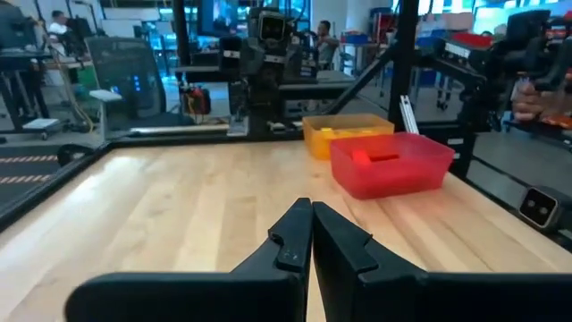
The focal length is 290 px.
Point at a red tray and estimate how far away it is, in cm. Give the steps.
Pixel: (386, 165)
Endpoints: (332, 171), (452, 159)
Apparent size = √((452 − 332)² + (171 − 159)²) = 121 px
Physical size ≈ 19.7 cm
Depth = focal length × physical size / apparent size = 290 × 19.7 / 121 = 47.2 cm
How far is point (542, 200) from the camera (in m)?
0.376
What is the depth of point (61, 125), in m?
4.003
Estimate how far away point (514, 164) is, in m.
2.690
